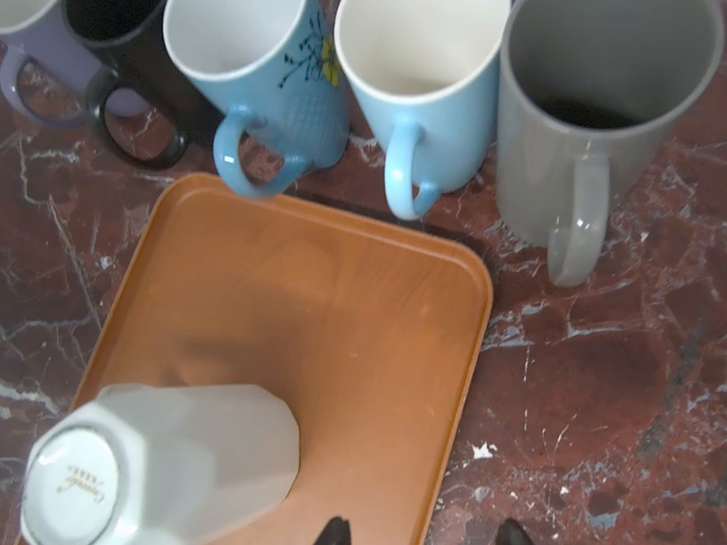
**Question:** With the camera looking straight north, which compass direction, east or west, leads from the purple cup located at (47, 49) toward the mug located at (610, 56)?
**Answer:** east

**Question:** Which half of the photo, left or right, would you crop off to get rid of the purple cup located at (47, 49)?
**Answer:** left

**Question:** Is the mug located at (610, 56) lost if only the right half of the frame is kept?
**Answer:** no

